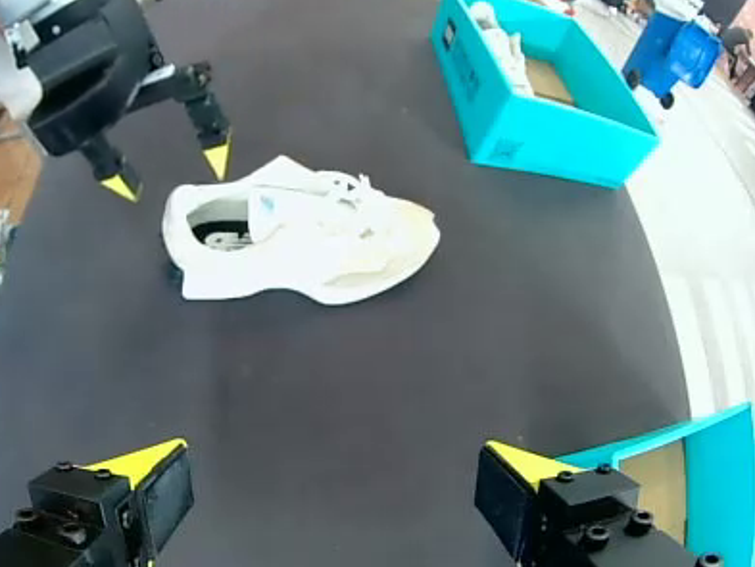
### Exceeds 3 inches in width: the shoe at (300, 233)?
Yes

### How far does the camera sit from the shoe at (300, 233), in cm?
34.9

